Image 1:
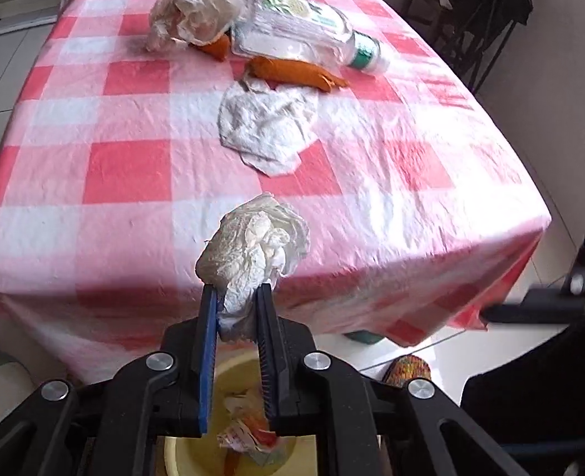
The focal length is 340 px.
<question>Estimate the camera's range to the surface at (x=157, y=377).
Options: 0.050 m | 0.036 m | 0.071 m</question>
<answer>0.071 m</answer>
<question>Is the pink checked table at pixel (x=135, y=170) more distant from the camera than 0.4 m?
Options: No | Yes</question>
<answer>No</answer>
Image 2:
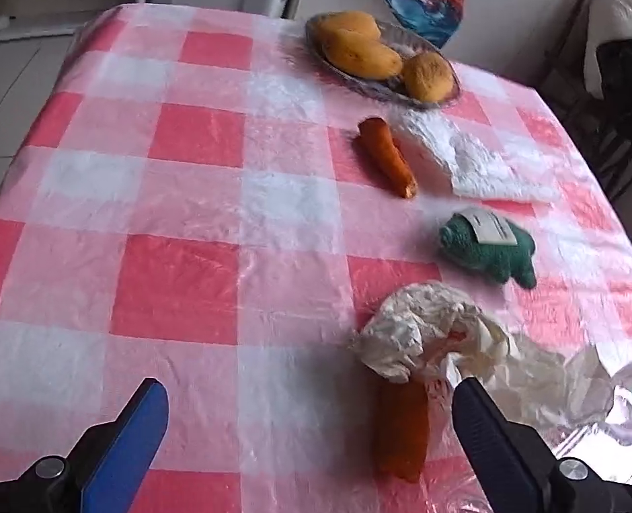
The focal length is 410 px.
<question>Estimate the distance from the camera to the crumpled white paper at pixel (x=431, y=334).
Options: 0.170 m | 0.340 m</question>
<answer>0.170 m</answer>
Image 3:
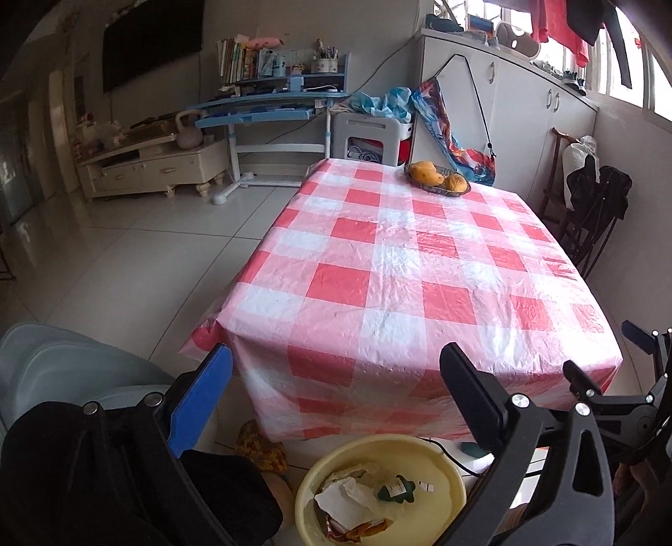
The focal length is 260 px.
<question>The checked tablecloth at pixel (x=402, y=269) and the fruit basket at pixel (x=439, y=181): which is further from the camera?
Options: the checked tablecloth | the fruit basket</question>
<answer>the fruit basket</answer>
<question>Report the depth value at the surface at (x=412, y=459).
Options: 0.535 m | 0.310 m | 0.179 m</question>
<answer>0.310 m</answer>
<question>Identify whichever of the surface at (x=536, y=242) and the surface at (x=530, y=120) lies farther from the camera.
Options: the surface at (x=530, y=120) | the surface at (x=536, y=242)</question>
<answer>the surface at (x=530, y=120)</answer>
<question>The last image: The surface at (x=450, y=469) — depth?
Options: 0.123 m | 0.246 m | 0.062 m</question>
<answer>0.246 m</answer>
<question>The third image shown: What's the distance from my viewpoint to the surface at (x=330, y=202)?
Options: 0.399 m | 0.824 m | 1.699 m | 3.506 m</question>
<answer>0.399 m</answer>
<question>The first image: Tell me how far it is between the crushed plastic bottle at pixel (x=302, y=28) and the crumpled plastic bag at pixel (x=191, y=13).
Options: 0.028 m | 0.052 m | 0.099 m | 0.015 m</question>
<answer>0.099 m</answer>
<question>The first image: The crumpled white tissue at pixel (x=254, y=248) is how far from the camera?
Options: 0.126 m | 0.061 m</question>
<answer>0.126 m</answer>
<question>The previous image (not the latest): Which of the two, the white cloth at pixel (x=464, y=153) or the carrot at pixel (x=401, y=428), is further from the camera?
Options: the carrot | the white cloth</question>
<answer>the white cloth</answer>
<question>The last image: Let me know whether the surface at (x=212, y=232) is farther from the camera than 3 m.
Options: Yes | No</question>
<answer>No</answer>
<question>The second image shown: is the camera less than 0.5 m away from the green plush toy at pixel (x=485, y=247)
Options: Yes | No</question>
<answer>Yes</answer>
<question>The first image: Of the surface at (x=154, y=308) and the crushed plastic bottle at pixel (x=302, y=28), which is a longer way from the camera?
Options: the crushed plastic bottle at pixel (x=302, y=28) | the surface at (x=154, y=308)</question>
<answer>the crushed plastic bottle at pixel (x=302, y=28)</answer>
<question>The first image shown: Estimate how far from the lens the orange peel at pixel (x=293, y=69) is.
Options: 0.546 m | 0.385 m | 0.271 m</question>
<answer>0.271 m</answer>
